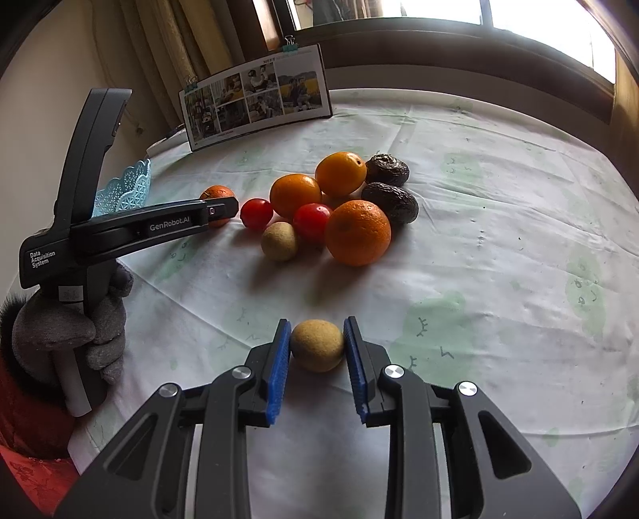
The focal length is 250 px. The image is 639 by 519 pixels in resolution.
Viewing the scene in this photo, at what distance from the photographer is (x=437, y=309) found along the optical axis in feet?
0.399

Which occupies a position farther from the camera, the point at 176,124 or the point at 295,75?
the point at 176,124

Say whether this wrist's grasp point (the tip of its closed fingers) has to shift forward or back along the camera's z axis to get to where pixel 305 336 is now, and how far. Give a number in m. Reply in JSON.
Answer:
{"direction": "back", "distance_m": 0.022}

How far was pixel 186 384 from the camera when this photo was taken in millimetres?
123

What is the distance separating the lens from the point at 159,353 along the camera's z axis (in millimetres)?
141

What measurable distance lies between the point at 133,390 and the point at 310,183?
8.17 inches

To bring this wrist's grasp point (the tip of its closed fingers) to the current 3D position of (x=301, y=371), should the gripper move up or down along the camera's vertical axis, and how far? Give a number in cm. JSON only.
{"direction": "down", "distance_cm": 1.9}

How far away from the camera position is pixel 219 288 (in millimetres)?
167

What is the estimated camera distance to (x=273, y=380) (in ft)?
0.239

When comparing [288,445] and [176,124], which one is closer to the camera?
[288,445]

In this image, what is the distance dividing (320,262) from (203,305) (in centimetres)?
8.9

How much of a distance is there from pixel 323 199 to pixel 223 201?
84mm

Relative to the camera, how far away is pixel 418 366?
0.106 metres

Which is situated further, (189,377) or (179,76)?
(179,76)

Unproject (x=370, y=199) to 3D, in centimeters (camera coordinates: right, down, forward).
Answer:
(3.4, -4.1, 15.3)

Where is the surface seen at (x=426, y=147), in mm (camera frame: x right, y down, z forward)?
(125, -134, 239)

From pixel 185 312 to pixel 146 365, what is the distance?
5.2 cm

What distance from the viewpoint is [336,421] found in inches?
3.85

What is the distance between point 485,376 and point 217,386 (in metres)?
0.118

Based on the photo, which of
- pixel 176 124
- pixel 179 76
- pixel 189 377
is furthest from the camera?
pixel 176 124

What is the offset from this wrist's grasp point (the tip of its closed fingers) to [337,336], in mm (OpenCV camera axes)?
(8, -3, -21)

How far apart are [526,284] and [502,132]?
284mm

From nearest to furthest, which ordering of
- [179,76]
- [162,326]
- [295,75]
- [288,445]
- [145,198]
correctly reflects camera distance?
[288,445] → [162,326] → [145,198] → [295,75] → [179,76]

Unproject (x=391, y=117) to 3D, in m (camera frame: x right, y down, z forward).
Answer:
(0.112, -0.222, 0.314)

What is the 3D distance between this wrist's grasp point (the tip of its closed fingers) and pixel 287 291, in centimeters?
3.7

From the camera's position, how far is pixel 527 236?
0.440ft

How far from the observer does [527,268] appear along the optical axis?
0.119 m
